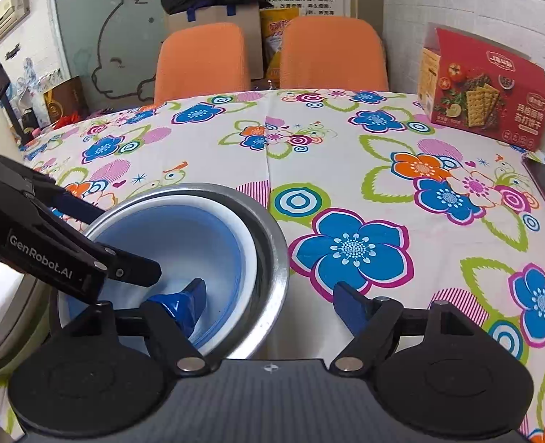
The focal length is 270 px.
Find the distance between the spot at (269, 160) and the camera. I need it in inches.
11.0 in, roughly.
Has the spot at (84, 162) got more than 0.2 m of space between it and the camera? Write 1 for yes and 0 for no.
1
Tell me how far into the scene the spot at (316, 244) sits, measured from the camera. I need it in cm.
Roughly 19.3 cm.
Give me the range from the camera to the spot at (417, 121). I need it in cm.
I'd estimate 34.8 cm.
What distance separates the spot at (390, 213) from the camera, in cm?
Roughly 21.1 cm.
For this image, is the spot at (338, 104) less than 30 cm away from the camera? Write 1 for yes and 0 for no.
0
